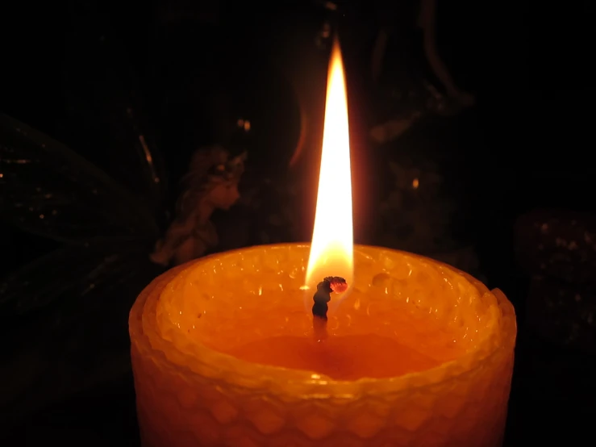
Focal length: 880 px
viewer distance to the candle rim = 14.6 centimetres.
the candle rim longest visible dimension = 6.4 centimetres.
